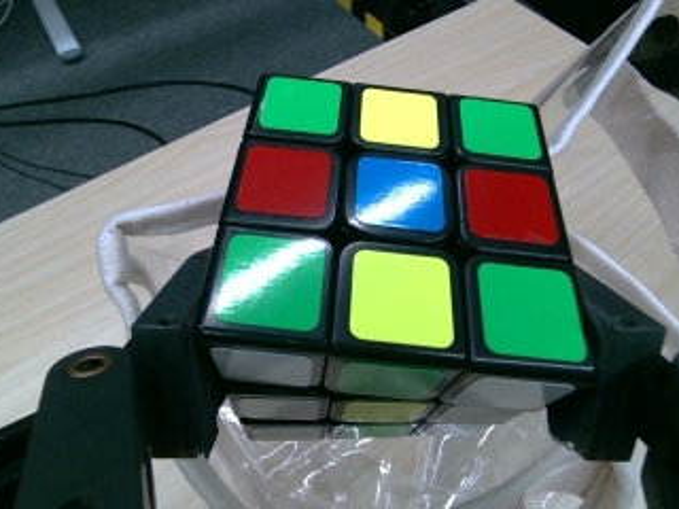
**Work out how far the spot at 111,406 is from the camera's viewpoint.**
5.6cm

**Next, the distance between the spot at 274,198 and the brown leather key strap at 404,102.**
I can't answer that: there isn't a brown leather key strap in the photo.

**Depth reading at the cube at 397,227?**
7.6cm

